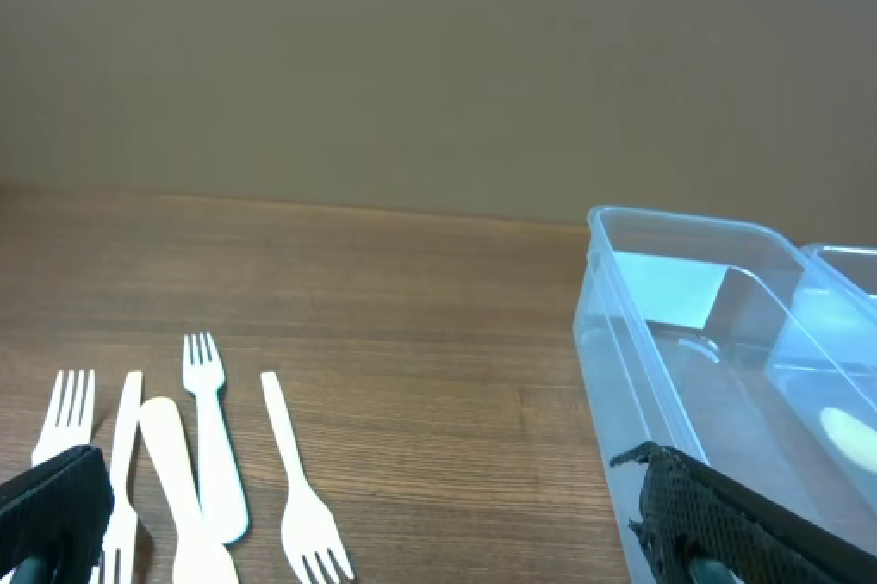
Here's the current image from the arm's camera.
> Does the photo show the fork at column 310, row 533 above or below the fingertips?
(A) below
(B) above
A
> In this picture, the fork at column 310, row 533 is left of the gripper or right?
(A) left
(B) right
A
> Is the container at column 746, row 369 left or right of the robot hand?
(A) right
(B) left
A
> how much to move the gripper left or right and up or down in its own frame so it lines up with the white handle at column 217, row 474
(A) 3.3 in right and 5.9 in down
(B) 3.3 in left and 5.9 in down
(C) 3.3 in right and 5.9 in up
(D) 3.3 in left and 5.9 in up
B
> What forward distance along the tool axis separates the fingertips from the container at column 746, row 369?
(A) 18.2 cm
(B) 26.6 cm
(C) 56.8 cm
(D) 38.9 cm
B
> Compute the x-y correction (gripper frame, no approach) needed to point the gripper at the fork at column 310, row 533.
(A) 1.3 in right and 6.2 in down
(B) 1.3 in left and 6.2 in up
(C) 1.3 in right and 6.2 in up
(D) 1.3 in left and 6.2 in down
D
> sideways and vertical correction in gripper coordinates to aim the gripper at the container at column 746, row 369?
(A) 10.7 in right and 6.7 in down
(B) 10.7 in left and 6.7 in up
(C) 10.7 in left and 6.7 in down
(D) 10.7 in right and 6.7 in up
A
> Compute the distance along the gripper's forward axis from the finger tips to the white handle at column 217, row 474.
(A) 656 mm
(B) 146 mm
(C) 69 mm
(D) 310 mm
B
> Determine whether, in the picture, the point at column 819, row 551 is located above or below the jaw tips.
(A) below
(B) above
A
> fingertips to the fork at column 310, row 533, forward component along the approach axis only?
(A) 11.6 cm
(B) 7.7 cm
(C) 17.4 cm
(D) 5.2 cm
A
